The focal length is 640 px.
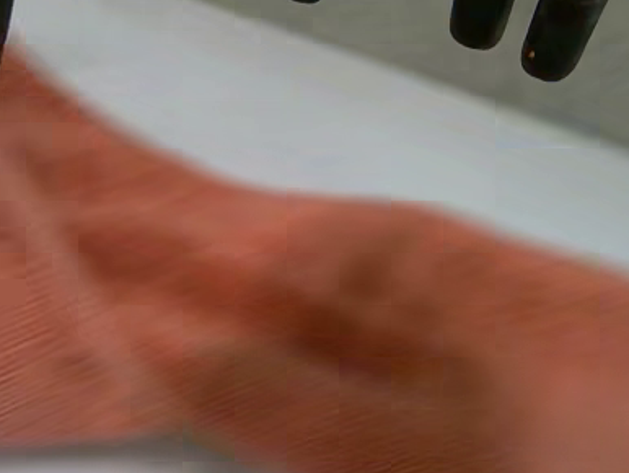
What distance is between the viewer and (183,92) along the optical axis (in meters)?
0.55

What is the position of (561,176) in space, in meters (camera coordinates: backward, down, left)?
(-0.540, -0.049, -0.204)

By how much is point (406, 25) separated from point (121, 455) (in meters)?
0.58

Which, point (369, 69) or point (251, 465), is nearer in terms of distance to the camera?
point (251, 465)

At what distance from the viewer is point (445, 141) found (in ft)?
1.85

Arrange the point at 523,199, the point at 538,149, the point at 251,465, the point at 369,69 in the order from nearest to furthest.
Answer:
the point at 251,465
the point at 523,199
the point at 538,149
the point at 369,69

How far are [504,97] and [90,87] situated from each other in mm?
411

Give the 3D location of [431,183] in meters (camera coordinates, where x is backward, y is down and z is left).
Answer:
(-0.485, -0.040, -0.087)

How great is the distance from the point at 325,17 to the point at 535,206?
1.257ft

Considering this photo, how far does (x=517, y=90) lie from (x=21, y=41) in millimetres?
487

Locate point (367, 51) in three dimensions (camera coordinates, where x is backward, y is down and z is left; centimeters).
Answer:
(-73.2, -21.1, -6.0)

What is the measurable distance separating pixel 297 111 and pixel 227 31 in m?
0.23

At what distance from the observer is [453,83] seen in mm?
693

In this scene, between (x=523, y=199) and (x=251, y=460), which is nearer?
(x=251, y=460)

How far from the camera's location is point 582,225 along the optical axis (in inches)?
18.50

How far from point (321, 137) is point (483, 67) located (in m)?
0.24

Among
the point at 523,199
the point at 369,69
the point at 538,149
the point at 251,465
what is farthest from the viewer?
the point at 369,69

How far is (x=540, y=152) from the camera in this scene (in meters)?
0.58

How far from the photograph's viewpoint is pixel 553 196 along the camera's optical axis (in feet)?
1.66

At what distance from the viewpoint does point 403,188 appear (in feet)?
1.55

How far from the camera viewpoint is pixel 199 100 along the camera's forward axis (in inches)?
21.34

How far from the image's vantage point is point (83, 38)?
61.9cm
